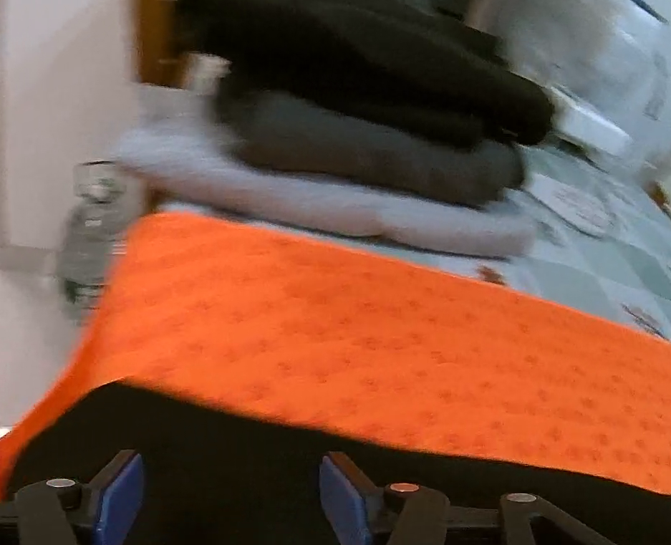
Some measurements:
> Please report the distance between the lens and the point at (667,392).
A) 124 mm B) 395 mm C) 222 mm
B
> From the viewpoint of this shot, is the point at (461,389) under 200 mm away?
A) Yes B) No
B
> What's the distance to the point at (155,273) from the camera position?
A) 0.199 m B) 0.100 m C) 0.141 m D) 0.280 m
D
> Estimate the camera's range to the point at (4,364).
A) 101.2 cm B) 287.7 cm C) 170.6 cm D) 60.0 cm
A
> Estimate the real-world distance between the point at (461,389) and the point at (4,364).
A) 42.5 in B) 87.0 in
A
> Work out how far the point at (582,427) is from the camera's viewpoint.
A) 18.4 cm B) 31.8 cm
B
